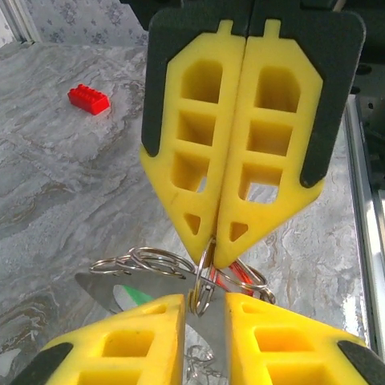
Estimate the camera's range to the point at x=218, y=39. Answer in cm. 8.1 centimetres
Hey, which is nearer the camera, the red block at x=88, y=98 or the point at x=170, y=38? The point at x=170, y=38
Between the point at x=170, y=38 and the red block at x=88, y=98, how far is it in cm? 44.7 centimetres
Report the depth value at the point at x=111, y=127. Answer in cm. 47.0 centimetres
Find the depth of the point at x=253, y=136. Answer in cm. 8.7 centimetres
The point at x=272, y=105 is how far from the camera in cm? 9.0 centimetres
